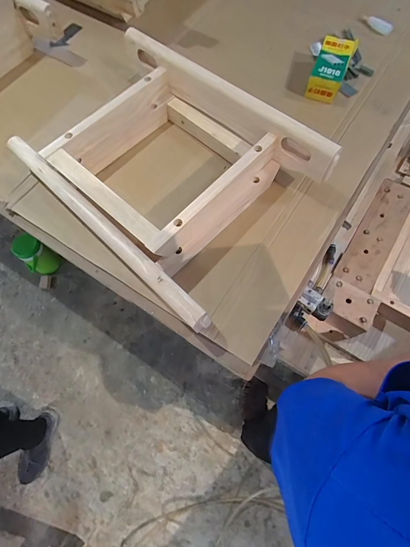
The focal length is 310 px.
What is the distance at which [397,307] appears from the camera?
23.30 inches

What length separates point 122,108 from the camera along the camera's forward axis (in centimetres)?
57.8

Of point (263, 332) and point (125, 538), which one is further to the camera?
point (125, 538)

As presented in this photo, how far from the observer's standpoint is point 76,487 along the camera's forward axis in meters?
1.26

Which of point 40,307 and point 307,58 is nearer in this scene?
point 307,58

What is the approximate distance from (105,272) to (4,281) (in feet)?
4.41

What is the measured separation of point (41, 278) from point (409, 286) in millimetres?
1574

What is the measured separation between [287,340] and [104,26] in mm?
881

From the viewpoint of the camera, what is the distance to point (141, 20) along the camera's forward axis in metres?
0.72

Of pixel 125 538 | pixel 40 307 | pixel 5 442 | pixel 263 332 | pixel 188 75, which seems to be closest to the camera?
pixel 263 332

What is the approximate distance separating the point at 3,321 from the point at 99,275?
1283 mm

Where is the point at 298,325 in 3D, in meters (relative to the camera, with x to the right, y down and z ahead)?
(0.172, 0.095, 0.568)

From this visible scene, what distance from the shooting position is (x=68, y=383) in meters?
1.40

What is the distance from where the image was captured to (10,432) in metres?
1.06

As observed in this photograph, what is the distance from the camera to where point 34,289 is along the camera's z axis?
62.55 inches

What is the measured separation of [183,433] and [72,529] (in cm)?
54.1

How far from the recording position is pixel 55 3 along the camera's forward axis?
80.5 cm

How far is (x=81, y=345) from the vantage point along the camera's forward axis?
1.46 meters

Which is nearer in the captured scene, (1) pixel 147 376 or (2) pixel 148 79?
(2) pixel 148 79

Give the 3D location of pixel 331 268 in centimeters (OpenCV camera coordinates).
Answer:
(24.6, -1.0, 60.4)

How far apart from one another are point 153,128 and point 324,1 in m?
0.53

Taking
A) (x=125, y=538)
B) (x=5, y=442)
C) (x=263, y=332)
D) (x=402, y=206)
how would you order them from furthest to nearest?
1. (x=125, y=538)
2. (x=5, y=442)
3. (x=402, y=206)
4. (x=263, y=332)

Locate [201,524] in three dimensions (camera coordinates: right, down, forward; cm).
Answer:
(-1.5, 96.8, 119.6)
